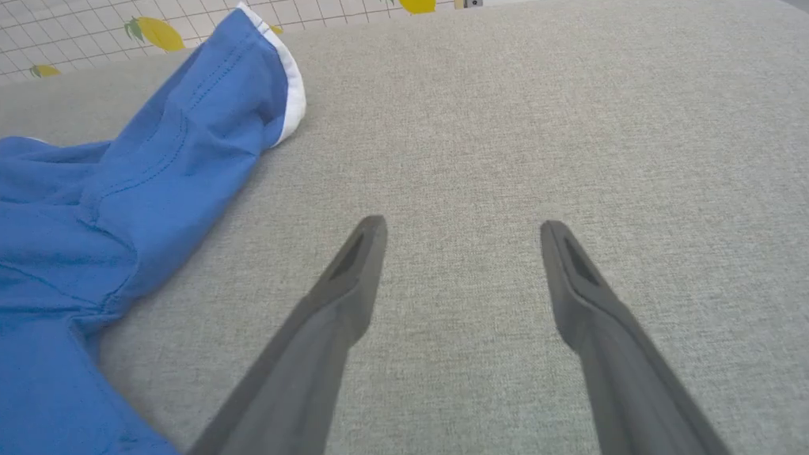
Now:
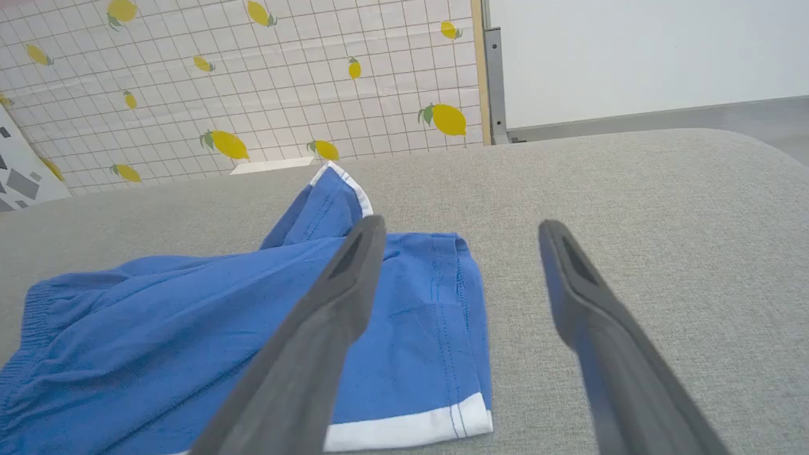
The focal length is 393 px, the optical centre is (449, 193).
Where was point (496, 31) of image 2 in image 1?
out of view
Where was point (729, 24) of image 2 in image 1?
out of view
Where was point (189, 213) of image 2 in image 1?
[83, 99]
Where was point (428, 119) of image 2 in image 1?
out of view
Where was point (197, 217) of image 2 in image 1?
[92, 103]
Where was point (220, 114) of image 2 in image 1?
out of view
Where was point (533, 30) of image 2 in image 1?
out of view
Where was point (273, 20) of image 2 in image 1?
out of view
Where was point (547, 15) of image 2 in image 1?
out of view
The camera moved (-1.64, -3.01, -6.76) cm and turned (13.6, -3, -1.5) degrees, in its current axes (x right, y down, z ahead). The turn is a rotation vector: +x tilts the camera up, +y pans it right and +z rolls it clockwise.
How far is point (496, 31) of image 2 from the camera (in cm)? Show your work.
Match in image 1: out of view, so can't triangulate
Depth by eye ~ 100.3 cm
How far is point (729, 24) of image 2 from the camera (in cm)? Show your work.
Match in image 1: out of view, so can't triangulate
Depth by eye ~ 101.0 cm
